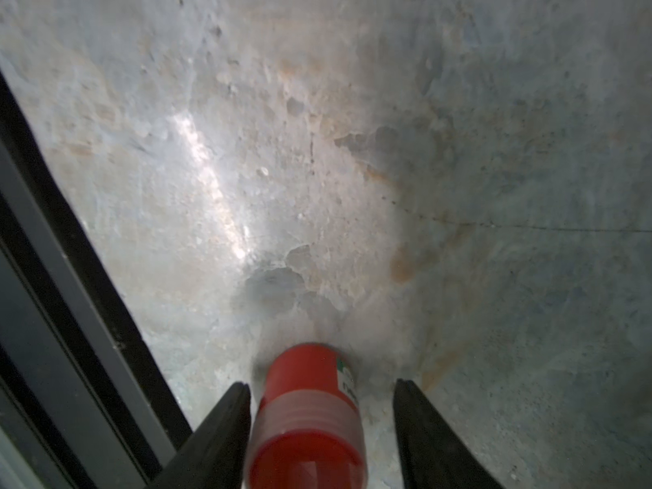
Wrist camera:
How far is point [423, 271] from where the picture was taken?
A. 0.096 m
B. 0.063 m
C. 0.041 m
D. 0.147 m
A
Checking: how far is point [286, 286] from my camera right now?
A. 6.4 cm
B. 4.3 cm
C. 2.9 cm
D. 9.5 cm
D
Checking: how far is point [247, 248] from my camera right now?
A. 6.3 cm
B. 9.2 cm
B
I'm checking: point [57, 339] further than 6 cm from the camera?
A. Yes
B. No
A
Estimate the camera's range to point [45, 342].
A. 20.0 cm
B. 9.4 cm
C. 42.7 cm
B
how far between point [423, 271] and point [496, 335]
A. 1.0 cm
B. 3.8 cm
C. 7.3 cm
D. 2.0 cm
B
